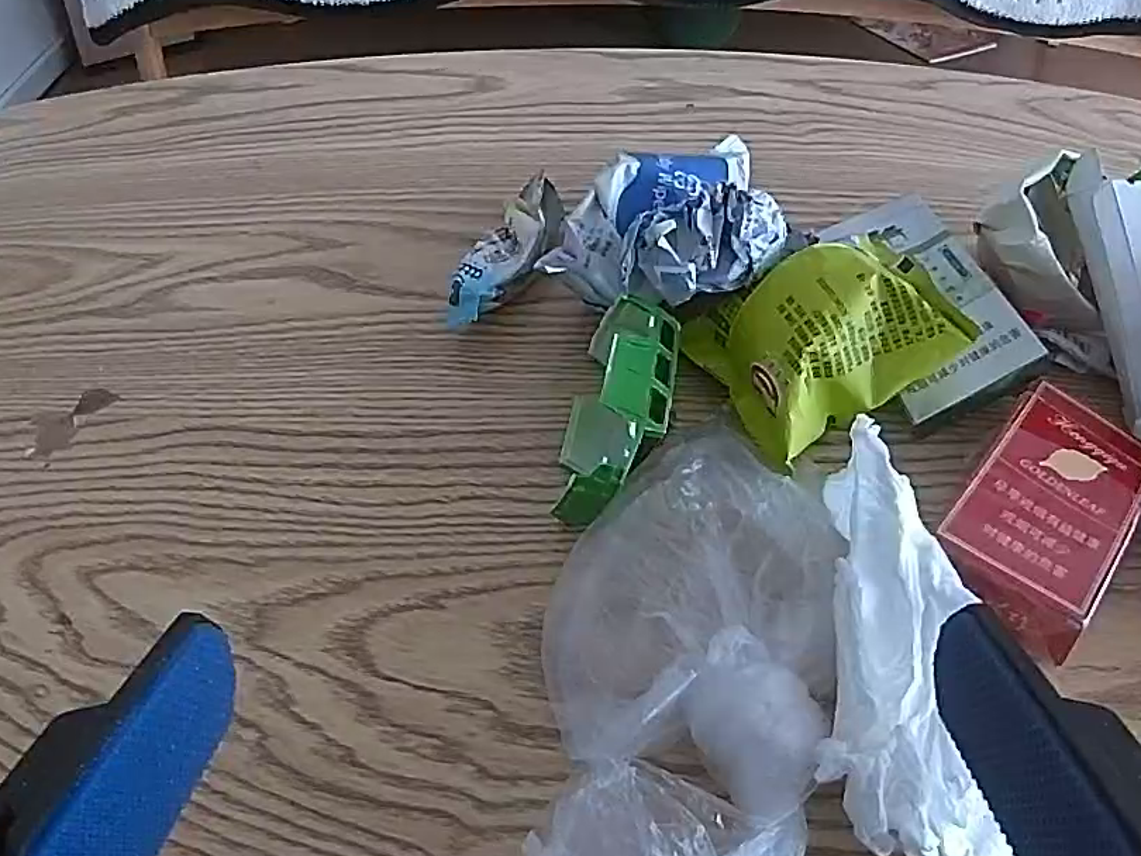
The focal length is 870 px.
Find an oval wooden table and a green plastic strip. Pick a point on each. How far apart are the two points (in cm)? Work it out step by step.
Oval wooden table: pixel (151, 362), depth ≈ 31.2 cm
Green plastic strip: pixel (620, 403), depth ≈ 25.2 cm
Offset across the image ≈ 18.1 cm
Depth offset = 31.2 − 25.2 = 6.0 cm
Total distance = √(offset across the image² + depth offset²) = √(18.1² + 6.0²) = 19.1 cm
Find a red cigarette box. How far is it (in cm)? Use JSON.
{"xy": [1052, 515], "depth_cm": 22.8}
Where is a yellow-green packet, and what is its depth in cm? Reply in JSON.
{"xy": [838, 334], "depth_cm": 25.7}
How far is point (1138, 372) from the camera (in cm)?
26.3
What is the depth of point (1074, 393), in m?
0.294
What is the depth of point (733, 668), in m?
0.199
